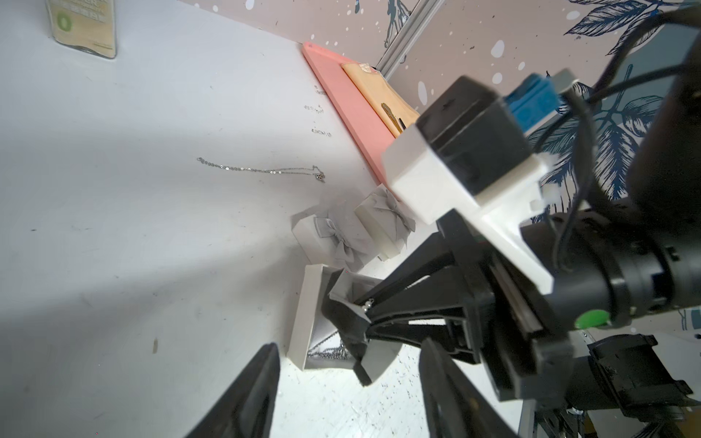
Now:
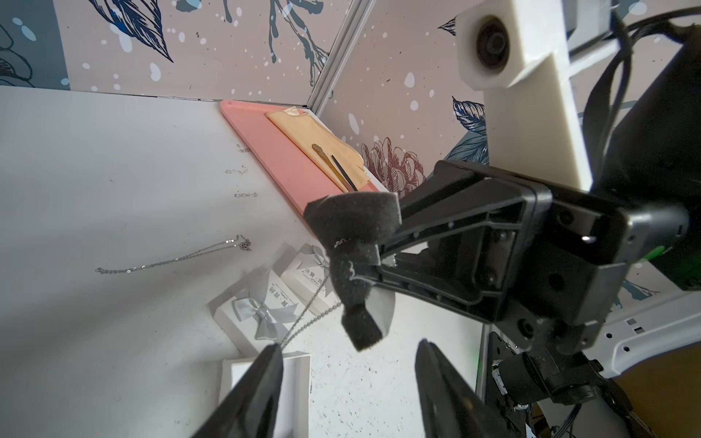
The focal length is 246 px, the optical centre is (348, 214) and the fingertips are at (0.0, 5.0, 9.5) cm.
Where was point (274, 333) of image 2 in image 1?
[349, 256]
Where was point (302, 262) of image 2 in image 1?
[375, 202]
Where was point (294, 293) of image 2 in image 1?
[366, 229]
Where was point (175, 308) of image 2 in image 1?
[261, 212]
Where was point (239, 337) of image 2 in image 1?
[318, 251]
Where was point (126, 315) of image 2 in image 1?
[221, 205]
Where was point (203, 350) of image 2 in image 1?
[283, 255]
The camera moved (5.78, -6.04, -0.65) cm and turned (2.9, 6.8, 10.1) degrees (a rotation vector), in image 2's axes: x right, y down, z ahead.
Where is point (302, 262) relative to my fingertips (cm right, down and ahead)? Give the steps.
In image 1: (375, 202)
Lens distortion: small, but non-square pixels can throw off triangulation
Depth by eye ≈ 32.6 cm
Right of the camera ≈ -6.1 cm
Down from the camera ≈ 6.0 cm
Offset = (right, down, depth) − fingertips = (-6.1, 6.0, 32.6) − (0.0, 5.0, 9.5) = (-6.1, 1.0, 23.1) cm
If I closed now, would that point be between the fingertips? no
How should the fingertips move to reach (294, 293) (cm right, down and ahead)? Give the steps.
In image 1: (366, 229)
Lens distortion: small, but non-square pixels can throw off triangulation
Depth by eye ≈ 31.6 cm
Right of the camera ≈ -7.0 cm
Down from the camera ≈ 9.5 cm
Offset = (right, down, depth) − fingertips = (-7.0, 9.5, 31.6) − (0.0, 5.0, 9.5) = (-7.0, 4.5, 22.1) cm
If I closed now, would that point be between the fingertips? no
